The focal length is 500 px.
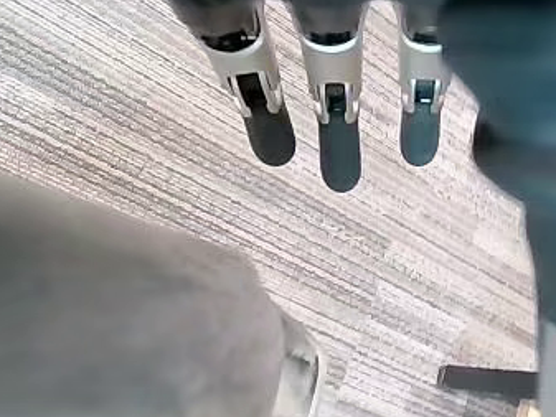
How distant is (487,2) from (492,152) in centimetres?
1.4

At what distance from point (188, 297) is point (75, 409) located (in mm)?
30

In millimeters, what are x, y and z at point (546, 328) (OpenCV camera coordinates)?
(32, 14, 55)

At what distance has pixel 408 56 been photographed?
12.5 cm

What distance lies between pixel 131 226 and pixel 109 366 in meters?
0.035

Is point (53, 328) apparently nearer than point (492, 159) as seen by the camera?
No

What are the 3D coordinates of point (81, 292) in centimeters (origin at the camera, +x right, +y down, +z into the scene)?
(-3.4, 1.5, 9.2)

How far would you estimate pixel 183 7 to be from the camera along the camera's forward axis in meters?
0.084

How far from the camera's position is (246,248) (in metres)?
0.428

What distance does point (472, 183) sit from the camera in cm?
52.9

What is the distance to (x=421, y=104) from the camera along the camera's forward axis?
0.142 meters

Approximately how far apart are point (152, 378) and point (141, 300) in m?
0.015

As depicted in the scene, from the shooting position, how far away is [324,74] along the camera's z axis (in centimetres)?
12.5

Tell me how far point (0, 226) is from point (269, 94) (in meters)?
0.082

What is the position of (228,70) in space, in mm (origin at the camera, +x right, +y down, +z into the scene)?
(-12, -35, 135)

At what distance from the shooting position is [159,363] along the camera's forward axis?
0.094m

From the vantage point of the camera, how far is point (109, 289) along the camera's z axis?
9.6 cm

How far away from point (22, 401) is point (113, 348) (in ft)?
0.050

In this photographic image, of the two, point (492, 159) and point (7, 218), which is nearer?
point (492, 159)

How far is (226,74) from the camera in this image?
138mm

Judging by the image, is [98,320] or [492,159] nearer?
[492,159]
